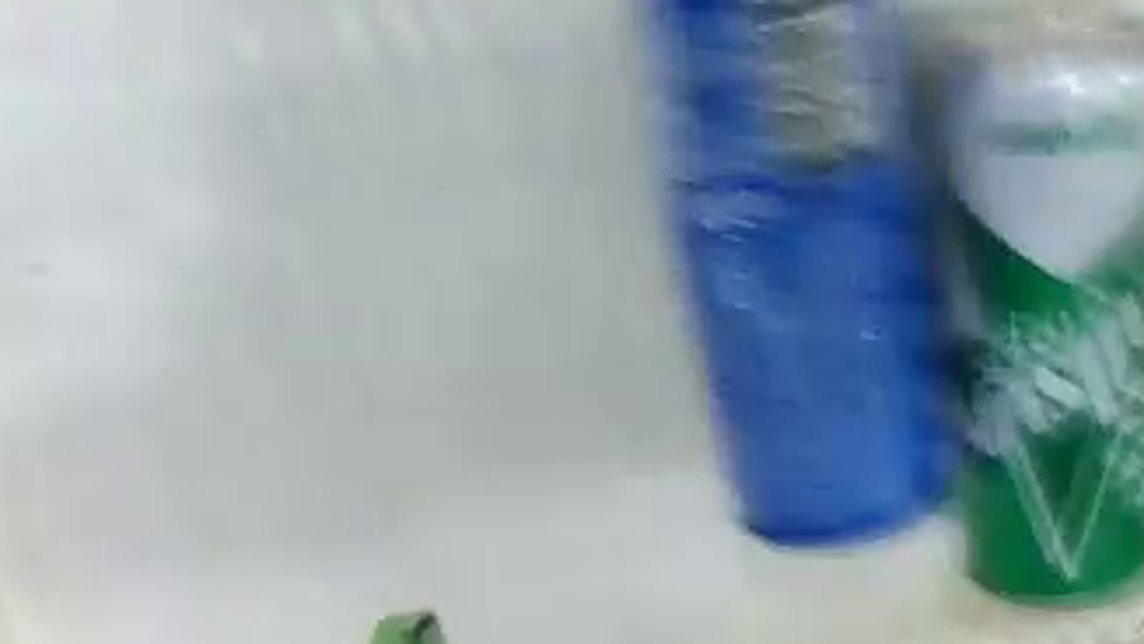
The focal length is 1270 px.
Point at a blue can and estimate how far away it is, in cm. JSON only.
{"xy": [792, 257], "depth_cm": 24.9}
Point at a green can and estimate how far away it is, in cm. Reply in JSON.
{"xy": [1065, 344], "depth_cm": 25.8}
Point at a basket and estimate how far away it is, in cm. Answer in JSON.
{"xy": [131, 225], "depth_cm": 28.1}
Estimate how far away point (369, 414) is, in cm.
30.2
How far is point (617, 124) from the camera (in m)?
0.283
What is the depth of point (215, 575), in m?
0.314
